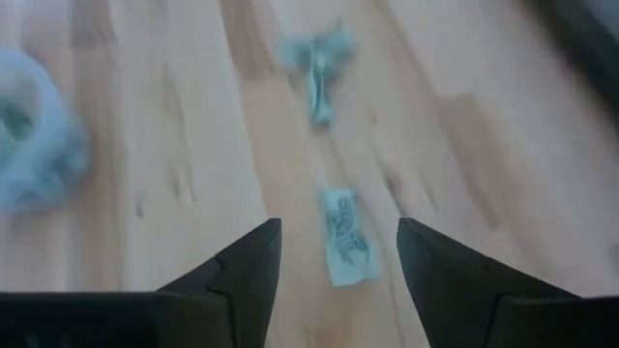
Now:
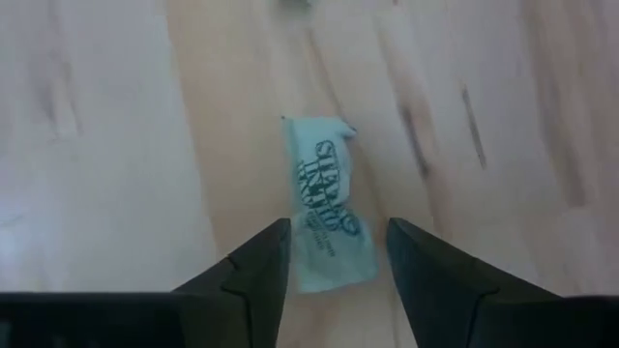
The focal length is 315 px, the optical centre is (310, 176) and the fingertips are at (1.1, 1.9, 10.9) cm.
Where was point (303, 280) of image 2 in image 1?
[335, 278]
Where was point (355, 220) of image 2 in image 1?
[364, 242]
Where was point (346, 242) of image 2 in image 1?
[359, 255]
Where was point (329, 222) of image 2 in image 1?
[348, 244]
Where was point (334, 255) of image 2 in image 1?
[352, 263]
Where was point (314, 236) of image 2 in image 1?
[340, 253]
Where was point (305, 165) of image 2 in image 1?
[332, 213]
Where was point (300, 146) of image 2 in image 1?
[329, 203]
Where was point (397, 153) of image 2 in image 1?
[385, 205]
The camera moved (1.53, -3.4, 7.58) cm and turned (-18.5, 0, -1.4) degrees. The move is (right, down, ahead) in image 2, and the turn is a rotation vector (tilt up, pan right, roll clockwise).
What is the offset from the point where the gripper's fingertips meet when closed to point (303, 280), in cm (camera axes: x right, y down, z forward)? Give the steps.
In image 1: (335, 278)
Lens distortion: small
Corrected for the turn = (335, 278) rotated by (18.5, 0, 1.4) degrees = (333, 173)
Parallax in y = 173 - 280 = -107 px
Pixels from centre = 173 - 176 = -3 px
Depth = (focal length * move down - pixels from centre * move ahead) / parallax = (315 * (-3.4) - (-3) * 7.58) / (-107) = (-1071 - (-22.74)) / (-107) = -1048.26 / (-107) = 9.8 cm
Right of the camera = (x - centre x) * depth / focal length = (303 - 310) * 9.8 / 315 = -0.2 cm
Down from the camera = (y - centre y) * depth / focal length = (280 - 176) * 9.8 / 315 = 3.2 cm
From the fingertips = (right, down, depth) - fingertips = (-0.2, 3.2, 9.8) - (1.1, 1.9, 10.9) = (-1.3, 1.3, -1.1) cm
Between the fingers? yes
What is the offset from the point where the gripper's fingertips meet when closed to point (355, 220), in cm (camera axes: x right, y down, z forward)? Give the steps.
In image 1: (364, 242)
Lens distortion: small
Corrected for the turn = (364, 242) rotated by (18.5, 0, 1.4) degrees = (363, 140)
Parallax in y = 140 - 220 = -80 px
Pixels from centre = 140 - 176 = -36 px
Depth = (focal length * move down - pixels from centre * move ahead) / parallax = (315 * (-3.4) - (-36) * 7.58) / (-80) = (-1071 - (-272.88)) / (-80) = -798.12 / (-80) = 10.0 cm
Right of the camera = (x - centre x) * depth / focal length = (355 - 310) * 10.0 / 315 = 1.4 cm
Down from the camera = (y - centre y) * depth / focal length = (220 - 176) * 10.0 / 315 = 1.4 cm
From the fingertips = (right, down, depth) - fingertips = (1.4, 1.4, 10.0) - (1.1, 1.9, 10.9) = (0.3, -0.5, -0.9) cm
Between the fingers? yes
